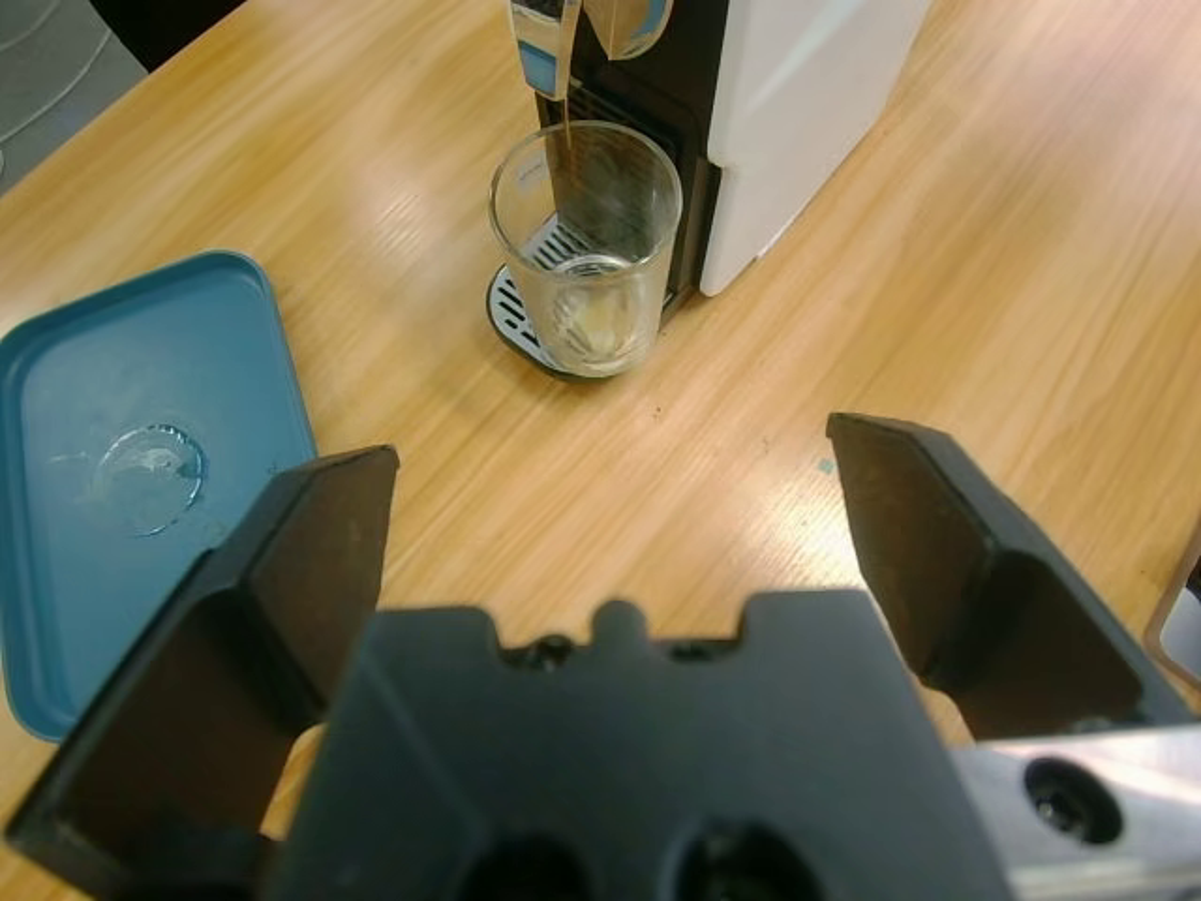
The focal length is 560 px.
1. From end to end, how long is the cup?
10.5 centimeters.
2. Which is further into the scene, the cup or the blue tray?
The blue tray.
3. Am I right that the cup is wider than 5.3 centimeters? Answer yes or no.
Yes.
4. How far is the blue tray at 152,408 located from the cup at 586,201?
26.1 centimeters.
